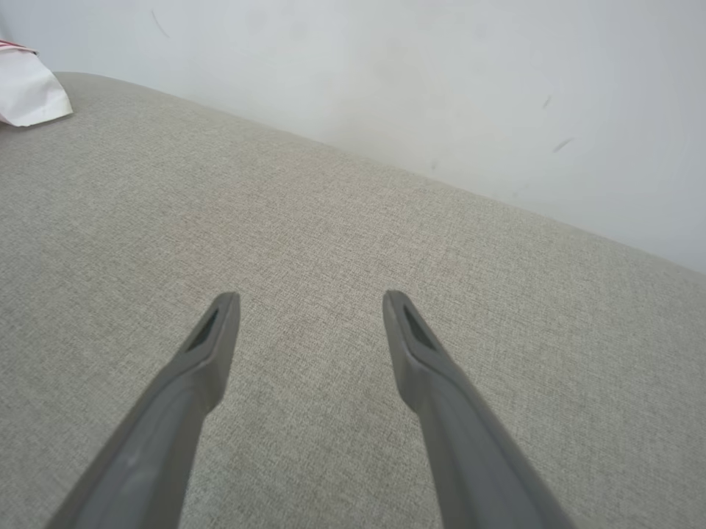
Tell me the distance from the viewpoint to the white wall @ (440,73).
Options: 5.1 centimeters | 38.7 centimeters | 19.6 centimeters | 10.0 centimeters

38.7 centimeters

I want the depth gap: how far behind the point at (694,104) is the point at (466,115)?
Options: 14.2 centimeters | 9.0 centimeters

9.0 centimeters

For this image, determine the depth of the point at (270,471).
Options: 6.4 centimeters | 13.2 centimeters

13.2 centimeters

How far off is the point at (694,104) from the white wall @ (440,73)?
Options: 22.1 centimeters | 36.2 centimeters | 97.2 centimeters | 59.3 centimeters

22.1 centimeters

